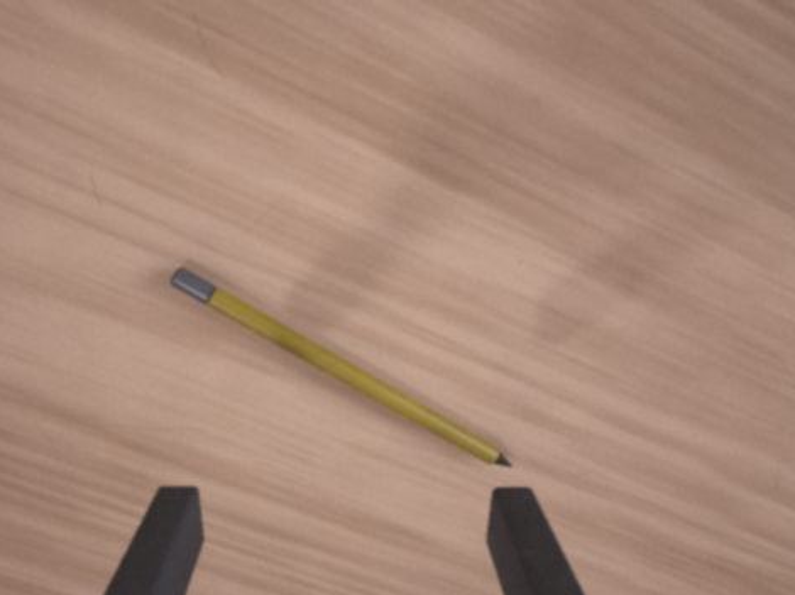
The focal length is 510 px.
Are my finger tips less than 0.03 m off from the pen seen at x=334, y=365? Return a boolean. false
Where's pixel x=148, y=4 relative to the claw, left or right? left
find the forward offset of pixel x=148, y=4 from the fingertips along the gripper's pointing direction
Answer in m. 0.066 m
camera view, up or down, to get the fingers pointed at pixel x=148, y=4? up
